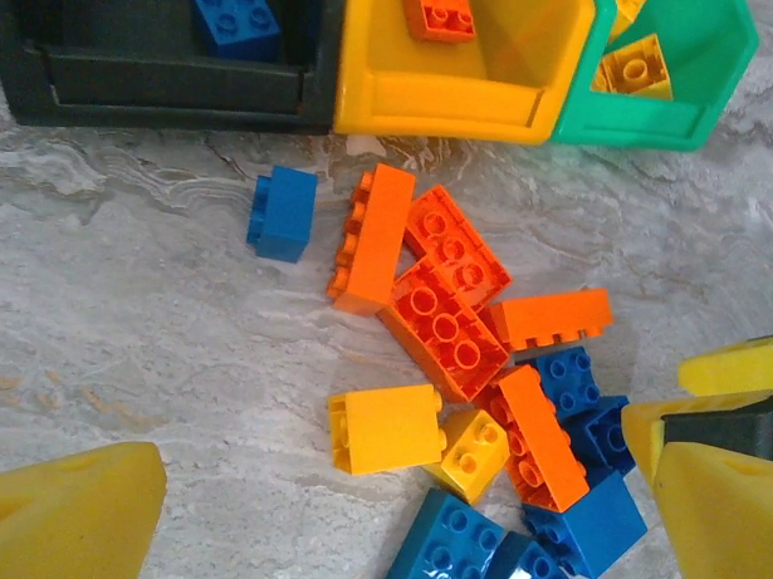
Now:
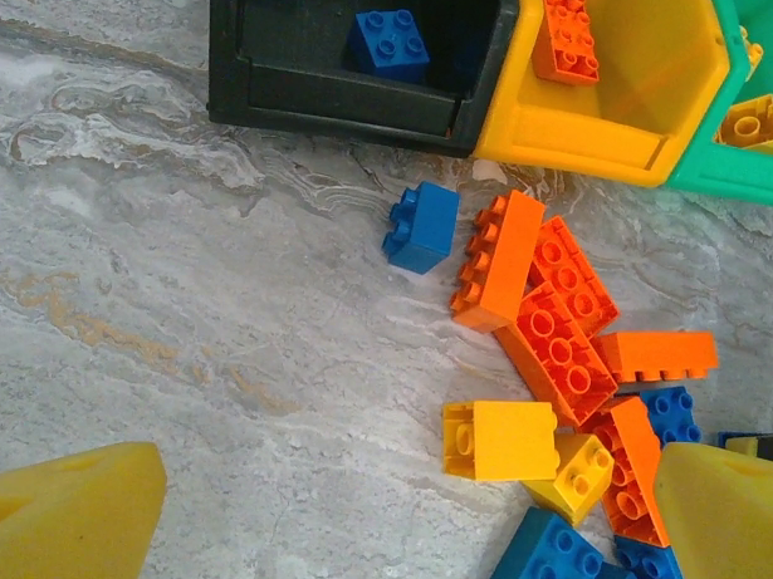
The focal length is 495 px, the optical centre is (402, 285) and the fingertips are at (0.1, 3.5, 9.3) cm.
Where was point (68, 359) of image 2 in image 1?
out of view
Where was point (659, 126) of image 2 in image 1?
[536, 79]
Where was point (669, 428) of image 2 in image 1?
[566, 392]
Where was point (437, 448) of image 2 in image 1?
[324, 442]
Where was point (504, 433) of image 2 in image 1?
[381, 423]
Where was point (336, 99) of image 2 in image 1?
[160, 86]
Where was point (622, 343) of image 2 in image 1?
[509, 312]
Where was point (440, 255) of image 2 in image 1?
[300, 242]
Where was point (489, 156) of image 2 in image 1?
[352, 130]
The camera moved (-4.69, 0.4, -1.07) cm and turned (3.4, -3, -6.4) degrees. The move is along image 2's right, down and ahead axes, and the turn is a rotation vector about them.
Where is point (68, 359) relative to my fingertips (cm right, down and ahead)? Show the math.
Match in image 1: out of view, so can't triangulate
Depth ≈ 18.5 cm
Right of the camera = (x − centre x) × depth ÷ focal length = (68 − 402) × 18.5 ÷ 495 = -12.5 cm
Down from the camera = (y − centre y) × depth ÷ focal length = (359 − 285) × 18.5 ÷ 495 = 2.8 cm
Offset = (right, down, depth) − fingertips = (-12.5, 2.8, 18.5) − (0.1, 3.5, 9.3) = (-12.6, -0.7, 9.2) cm
If I closed now, would that point be between the fingertips? no
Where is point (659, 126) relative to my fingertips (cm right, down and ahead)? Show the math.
Match in image 1: (536, 79)
Lens distortion: small
Corrected for the turn = (536, 79) rotated by (-3.4, 3, 6.4) degrees = (581, 127)
Parallax in x = 581 − 659 = -78 px
Pixels from centre = 581 − 402 = 179 px
Depth = (focal length × move right − pixels from centre × move ahead) ÷ parallax = (495 × (-4.69) − 179 × (-1.07)) ÷ (-78) = (-2321.55 − (-191.53)) ÷ (-78) = -2130.02 ÷ (-78) = 27.3 cm
Right of the camera ≈ 14.4 cm
Down from the camera ≈ -8.9 cm
Offset = (right, down, depth) − fingertips = (14.4, -8.9, 27.3) − (0.1, 3.5, 9.3) = (14.3, -12.4, 18.0) cm
If I closed now, would that point be between the fingertips? no
